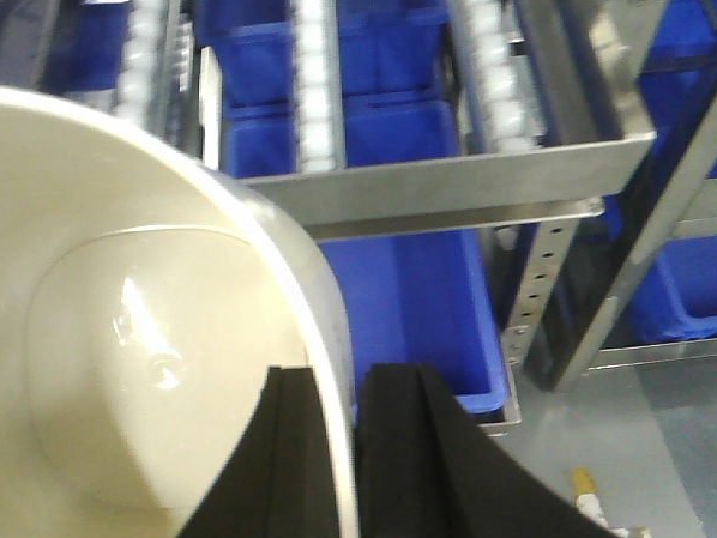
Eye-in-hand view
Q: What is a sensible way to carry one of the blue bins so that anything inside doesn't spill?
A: Keep it level and support it firmly from both sides.
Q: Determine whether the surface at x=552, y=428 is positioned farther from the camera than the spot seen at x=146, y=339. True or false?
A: true
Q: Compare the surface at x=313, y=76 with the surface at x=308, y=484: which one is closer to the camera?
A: Looking at the surface at x=313, y=76 and the surface at x=308, y=484, the camera sits closer to the surface at x=308, y=484.
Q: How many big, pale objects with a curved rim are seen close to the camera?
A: There is one.
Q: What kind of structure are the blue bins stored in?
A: A metal rack with rollers
